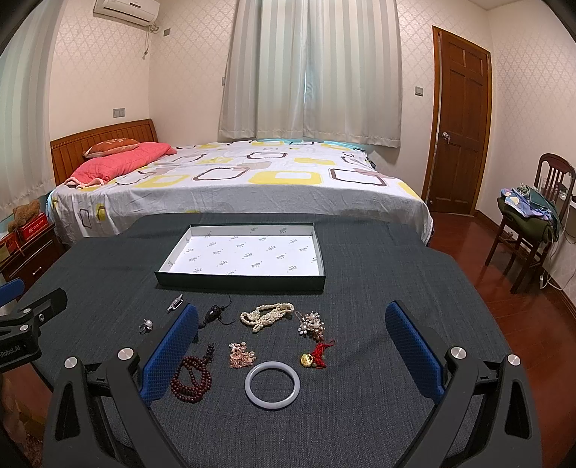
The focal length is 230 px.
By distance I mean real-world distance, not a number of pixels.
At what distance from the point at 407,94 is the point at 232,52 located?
1.631 meters

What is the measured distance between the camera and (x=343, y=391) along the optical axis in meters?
0.233

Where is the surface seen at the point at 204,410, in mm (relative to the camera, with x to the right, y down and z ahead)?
(-102, 212, 204)

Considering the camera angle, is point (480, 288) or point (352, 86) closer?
point (480, 288)

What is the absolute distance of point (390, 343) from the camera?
0.970ft

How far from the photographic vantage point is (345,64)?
1.547 metres

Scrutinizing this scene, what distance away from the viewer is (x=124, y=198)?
0.808 m

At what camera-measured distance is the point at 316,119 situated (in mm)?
1826

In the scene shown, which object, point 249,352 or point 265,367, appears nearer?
point 265,367

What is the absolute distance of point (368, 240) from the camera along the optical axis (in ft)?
1.909

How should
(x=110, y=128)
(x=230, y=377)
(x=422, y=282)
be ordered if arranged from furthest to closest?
(x=110, y=128), (x=422, y=282), (x=230, y=377)

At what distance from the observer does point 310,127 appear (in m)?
1.881

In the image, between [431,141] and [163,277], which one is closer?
[163,277]

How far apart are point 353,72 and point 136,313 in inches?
83.85

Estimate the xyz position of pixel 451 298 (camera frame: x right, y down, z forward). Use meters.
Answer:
(0.327, 0.126, 0.365)

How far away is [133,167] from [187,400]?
59.46 inches

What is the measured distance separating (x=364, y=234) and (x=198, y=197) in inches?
22.30

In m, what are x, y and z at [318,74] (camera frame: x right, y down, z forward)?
(0.251, -1.362, 1.614)

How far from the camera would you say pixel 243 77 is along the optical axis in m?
1.700

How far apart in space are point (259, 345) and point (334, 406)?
5.45 inches

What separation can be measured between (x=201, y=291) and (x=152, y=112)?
2452mm

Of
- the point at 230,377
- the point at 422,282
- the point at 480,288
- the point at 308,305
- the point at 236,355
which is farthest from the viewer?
the point at 480,288

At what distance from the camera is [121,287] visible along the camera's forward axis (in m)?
0.391
